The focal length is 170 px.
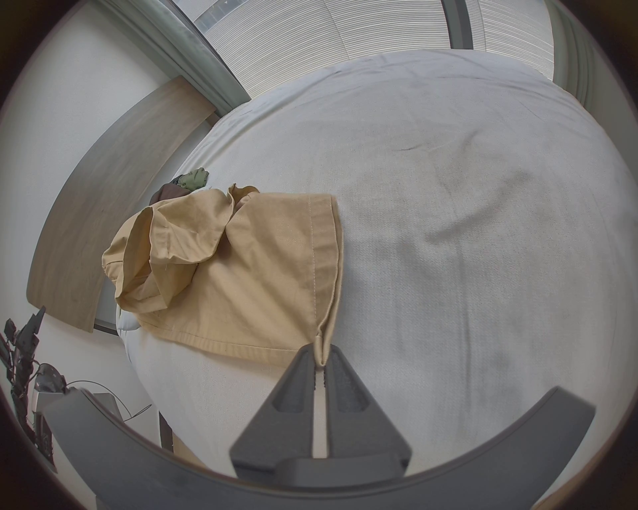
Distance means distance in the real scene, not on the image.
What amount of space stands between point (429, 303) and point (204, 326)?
0.717 ft

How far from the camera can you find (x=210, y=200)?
7.45 inches

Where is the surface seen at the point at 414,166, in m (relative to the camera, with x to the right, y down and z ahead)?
(0.106, -0.097, 0.161)

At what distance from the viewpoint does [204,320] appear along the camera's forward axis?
163 mm

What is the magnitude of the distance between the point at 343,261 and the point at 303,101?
50.1 cm

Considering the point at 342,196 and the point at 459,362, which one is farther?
the point at 342,196

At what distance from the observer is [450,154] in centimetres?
14.6

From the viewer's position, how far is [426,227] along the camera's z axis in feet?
0.436

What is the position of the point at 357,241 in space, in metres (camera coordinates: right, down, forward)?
(0.036, -0.013, 0.156)

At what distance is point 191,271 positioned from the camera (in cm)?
19.3

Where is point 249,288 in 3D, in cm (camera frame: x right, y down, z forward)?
(-6.2, 3.0, 14.7)

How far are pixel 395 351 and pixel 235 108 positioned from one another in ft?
4.817

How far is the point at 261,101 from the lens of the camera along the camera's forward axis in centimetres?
66.0

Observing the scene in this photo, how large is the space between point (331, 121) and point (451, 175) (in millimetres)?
238

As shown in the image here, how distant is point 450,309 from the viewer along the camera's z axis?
103mm

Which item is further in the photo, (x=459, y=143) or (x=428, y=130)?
(x=428, y=130)

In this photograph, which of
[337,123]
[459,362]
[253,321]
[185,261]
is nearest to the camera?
[459,362]

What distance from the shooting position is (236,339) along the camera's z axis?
0.136m

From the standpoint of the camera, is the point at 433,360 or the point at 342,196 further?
the point at 342,196

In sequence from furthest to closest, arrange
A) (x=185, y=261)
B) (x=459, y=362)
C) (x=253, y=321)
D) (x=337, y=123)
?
1. (x=337, y=123)
2. (x=185, y=261)
3. (x=253, y=321)
4. (x=459, y=362)

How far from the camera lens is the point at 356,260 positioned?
0.490 feet

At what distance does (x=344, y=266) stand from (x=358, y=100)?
0.354 m

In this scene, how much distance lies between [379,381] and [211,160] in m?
0.679
